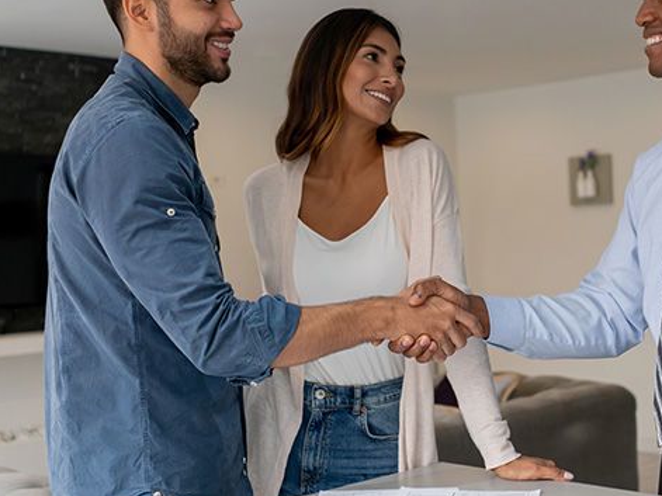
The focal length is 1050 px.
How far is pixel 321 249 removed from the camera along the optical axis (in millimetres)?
1942

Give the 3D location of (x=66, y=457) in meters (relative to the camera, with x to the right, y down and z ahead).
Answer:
(-0.36, 0.29, 1.53)

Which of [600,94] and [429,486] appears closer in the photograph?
[429,486]

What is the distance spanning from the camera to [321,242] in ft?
6.37

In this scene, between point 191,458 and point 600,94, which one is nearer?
point 191,458

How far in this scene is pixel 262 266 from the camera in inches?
76.9

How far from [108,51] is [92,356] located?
15.8 feet

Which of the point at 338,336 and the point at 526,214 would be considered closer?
the point at 338,336

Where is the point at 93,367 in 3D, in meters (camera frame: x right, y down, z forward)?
(-0.33, 0.17, 1.53)

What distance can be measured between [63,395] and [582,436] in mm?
2588

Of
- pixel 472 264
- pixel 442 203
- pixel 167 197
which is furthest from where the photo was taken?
pixel 472 264

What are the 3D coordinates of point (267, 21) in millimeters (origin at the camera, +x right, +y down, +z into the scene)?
(-305, -1106, 5151)

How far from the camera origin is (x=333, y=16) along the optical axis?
2007mm

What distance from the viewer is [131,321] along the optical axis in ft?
4.94

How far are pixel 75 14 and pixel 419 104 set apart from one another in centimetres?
341

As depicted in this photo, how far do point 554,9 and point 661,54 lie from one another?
3.38 m

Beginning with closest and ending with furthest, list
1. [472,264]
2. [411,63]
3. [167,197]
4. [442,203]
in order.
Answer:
[167,197] < [442,203] < [411,63] < [472,264]

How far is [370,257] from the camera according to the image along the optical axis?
1930 mm

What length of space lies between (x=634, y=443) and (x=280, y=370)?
102 inches

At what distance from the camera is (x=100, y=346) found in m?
1.51

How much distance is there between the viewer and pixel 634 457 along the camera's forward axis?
13.2 ft

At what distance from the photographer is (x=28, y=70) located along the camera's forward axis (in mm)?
5989

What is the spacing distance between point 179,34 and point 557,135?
606cm
